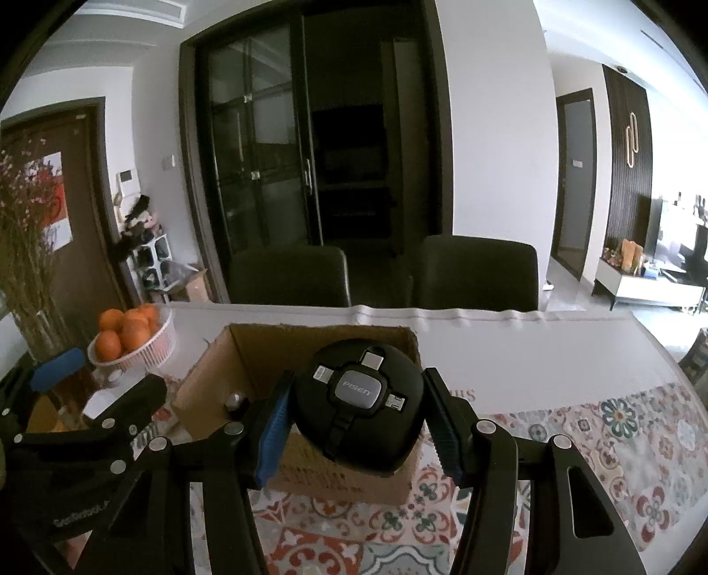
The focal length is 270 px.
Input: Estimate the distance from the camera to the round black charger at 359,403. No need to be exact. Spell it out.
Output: ninety-one millimetres
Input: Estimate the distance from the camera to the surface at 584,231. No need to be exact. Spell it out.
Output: two thousand one hundred sixty-five millimetres
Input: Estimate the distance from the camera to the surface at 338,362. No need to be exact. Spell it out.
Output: one hundred three millimetres
